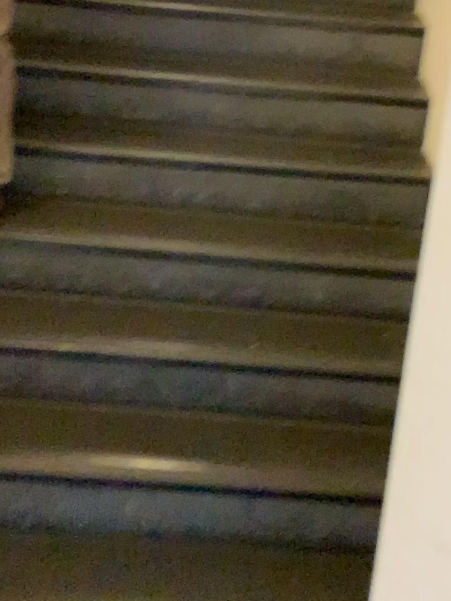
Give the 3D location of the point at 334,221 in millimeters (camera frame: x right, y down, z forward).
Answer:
(309, -223, 2643)

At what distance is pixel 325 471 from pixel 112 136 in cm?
122

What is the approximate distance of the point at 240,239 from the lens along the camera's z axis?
2604mm

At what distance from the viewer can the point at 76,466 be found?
2221 mm

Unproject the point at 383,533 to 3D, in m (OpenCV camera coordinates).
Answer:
(0.18, 0.26, 1.09)

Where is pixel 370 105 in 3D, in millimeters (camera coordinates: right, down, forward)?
(444, -596, 2832)

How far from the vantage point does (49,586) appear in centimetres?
210

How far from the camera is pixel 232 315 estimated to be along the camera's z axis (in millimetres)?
2506

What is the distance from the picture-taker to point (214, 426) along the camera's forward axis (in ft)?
7.78

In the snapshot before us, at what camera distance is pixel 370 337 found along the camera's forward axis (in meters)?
2.47

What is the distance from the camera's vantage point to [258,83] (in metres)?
2.91

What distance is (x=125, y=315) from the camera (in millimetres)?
2481

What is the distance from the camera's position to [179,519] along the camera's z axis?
2.23 m
